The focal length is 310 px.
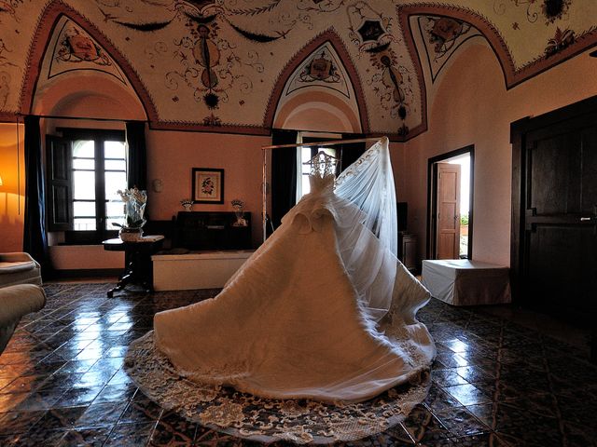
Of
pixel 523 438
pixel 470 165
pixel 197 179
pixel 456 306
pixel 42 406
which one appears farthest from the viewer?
pixel 197 179

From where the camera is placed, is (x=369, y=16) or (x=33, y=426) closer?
(x=33, y=426)

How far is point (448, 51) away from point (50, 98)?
7071mm

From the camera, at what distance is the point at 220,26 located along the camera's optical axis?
5.09 meters

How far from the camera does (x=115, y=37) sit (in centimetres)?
509

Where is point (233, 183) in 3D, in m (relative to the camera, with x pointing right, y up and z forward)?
(-1.31, 0.80, 6.23)

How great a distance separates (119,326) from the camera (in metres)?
3.17

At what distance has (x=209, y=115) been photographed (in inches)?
238

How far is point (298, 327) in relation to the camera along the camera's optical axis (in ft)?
7.13

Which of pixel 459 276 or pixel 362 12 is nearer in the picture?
pixel 459 276

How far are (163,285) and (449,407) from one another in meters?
4.17

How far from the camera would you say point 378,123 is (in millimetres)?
6566

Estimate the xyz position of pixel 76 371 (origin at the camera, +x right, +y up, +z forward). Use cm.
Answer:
(-163, -108, 226)

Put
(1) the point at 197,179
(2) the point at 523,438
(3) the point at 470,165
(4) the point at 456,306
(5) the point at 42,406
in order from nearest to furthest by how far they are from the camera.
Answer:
(2) the point at 523,438 → (5) the point at 42,406 → (4) the point at 456,306 → (3) the point at 470,165 → (1) the point at 197,179

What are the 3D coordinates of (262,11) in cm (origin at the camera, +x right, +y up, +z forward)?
(-57, 335, 487)

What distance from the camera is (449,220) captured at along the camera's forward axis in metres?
6.01

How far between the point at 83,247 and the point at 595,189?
7698 millimetres

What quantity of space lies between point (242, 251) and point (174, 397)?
3514mm

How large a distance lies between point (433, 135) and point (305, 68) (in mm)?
2776

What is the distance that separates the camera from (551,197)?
3.55m

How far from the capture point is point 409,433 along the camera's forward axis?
1569 mm

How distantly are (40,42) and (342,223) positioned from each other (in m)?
6.05

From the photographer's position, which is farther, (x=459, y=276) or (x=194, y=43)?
(x=194, y=43)
